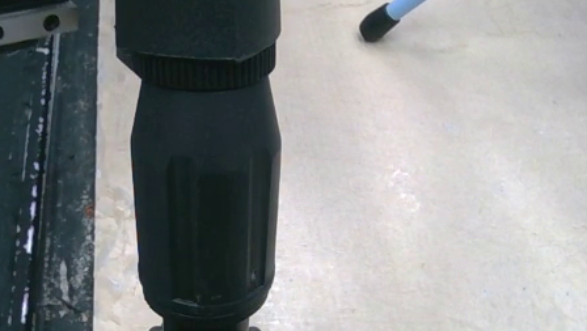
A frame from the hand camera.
Q1. How much distance separates the camera from the spot at (324, 143)?
A1. roughly 15.4 inches

Q2. Measure how far the spot at (427, 204) and the spot at (514, 330) are from each other.
A2. roughly 3.4 inches

Q3. Which is nearest the camera out of the spot at (514, 330) and the spot at (182, 18)?
A3. the spot at (182, 18)

